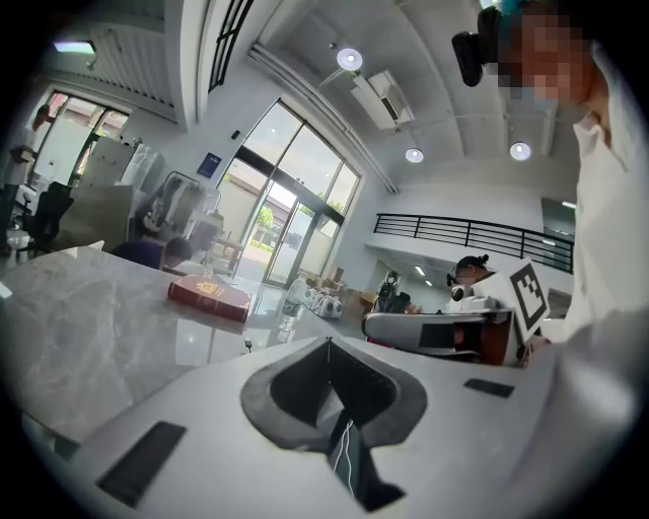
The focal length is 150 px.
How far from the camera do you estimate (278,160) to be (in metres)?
3.111

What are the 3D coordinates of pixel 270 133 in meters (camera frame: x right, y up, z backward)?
(-1.321, 3.013, -2.818)

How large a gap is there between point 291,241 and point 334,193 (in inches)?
74.87

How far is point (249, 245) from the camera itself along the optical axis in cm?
323.6

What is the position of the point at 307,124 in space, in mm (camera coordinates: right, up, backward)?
(-513, 3704, -3252)

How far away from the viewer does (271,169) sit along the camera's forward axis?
3077 millimetres

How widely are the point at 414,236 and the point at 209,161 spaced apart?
522.1 centimetres

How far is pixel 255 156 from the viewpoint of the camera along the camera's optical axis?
9.126 feet

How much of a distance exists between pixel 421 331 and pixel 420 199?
5420 mm

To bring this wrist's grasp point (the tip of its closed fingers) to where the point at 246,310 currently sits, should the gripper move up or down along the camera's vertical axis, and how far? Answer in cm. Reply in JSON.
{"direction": "down", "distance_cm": 10.8}

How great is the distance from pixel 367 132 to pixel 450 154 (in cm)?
264.1

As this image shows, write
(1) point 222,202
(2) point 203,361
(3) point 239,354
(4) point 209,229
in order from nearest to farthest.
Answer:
(2) point 203,361 < (3) point 239,354 < (4) point 209,229 < (1) point 222,202

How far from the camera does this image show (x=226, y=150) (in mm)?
2218

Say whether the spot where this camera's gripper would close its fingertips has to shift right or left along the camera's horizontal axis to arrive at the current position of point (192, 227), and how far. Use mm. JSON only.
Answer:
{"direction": "left", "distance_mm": 1753}

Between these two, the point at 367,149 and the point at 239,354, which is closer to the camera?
the point at 239,354

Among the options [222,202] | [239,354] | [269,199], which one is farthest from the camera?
[269,199]

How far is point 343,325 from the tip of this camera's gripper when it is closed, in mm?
3433

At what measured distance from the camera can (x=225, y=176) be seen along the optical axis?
2.595 meters

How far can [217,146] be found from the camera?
2.084m

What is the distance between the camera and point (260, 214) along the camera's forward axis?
324.5 centimetres

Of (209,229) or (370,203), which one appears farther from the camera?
(370,203)

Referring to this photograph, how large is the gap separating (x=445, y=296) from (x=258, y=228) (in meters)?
6.068

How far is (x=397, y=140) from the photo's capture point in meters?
3.719

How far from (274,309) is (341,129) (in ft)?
15.325

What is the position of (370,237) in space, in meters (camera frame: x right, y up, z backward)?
(1.408, 0.794, -4.787)

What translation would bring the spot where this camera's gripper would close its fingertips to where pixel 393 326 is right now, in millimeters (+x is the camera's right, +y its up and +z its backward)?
(48, -1, -7)

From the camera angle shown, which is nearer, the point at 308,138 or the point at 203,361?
the point at 203,361
